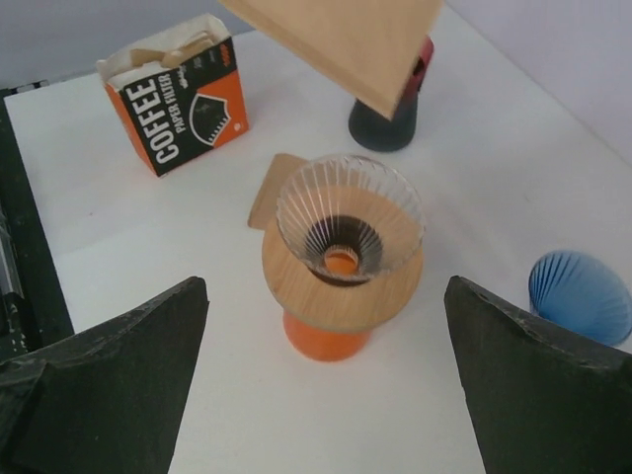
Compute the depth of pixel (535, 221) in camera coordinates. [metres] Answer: approx. 0.512 meters
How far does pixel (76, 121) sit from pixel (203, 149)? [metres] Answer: approx. 0.175 meters
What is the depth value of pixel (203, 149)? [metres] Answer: approx. 0.529 meters
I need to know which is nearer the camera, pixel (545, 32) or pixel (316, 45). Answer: pixel (316, 45)
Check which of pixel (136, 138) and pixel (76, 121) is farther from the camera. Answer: pixel (76, 121)
